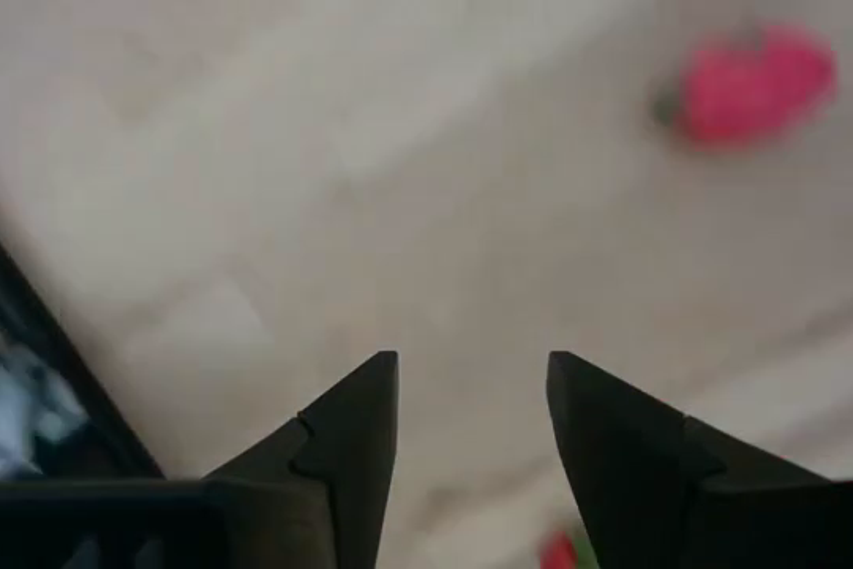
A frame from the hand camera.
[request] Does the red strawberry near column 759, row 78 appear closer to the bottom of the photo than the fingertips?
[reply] No.
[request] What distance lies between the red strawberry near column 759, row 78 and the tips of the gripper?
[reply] 19.1 centimetres.
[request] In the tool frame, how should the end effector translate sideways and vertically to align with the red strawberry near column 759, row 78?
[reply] Right 12.4 centimetres, up 6.6 centimetres.
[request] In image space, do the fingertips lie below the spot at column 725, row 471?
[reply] No.
